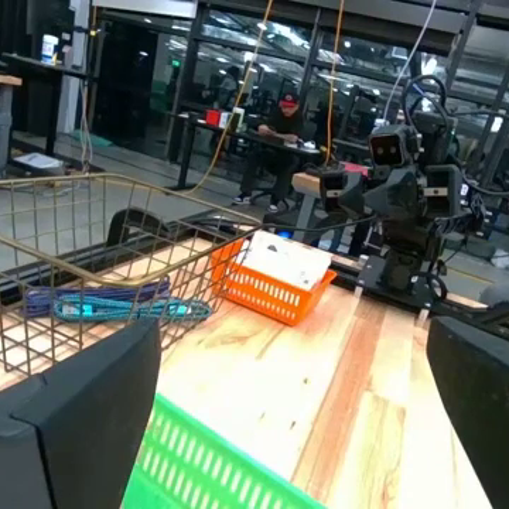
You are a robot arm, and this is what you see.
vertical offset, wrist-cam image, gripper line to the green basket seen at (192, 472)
down by 6.3 in
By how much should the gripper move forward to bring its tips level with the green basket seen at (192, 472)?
4.7 in
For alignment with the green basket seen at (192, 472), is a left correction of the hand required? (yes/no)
yes
